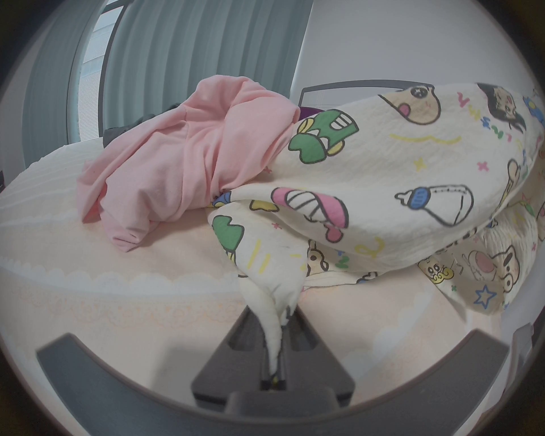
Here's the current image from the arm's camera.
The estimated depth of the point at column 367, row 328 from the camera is 64 mm.
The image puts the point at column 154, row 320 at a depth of 54 mm.
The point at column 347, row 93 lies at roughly 588 mm from the camera.
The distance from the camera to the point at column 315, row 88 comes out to 796 mm.
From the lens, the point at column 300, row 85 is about 973 mm away.
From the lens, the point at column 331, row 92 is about 679 mm away.
